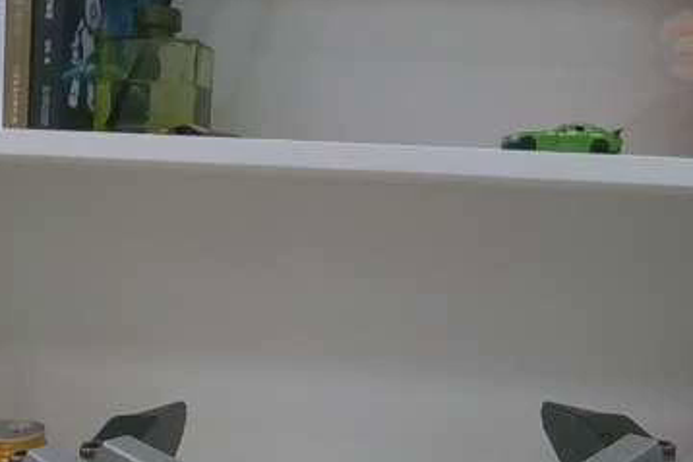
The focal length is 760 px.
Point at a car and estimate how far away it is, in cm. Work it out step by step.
Pixel: (562, 136)
Endpoints: (502, 139), (624, 139)
Apparent span = 624 − 502 = 122 px
Physical span ≈ 8.3 cm
Depth = focal length × physical span / apparent span = 760 × 8.3 / 122 = 51.7 cm
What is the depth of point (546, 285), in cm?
72.6
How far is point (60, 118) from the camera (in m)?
0.588
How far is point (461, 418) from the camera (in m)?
0.741
